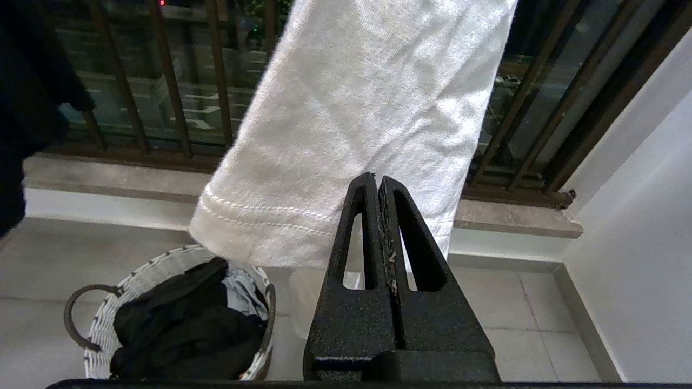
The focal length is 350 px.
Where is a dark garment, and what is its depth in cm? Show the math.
Location: (191, 339)
Edges: (115, 318), (259, 318)
Size in pixels = 259 - 115 = 144 px
Actual size ≈ 30.1 cm
Distance from the camera = focal length × actual size / size in pixels = 350 × 30.1 / 144 = 73.2 cm
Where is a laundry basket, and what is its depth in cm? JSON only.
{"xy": [179, 260], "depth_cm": 83.1}
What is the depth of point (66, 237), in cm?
116.4
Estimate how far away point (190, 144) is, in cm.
103.1
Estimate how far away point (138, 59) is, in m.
0.851
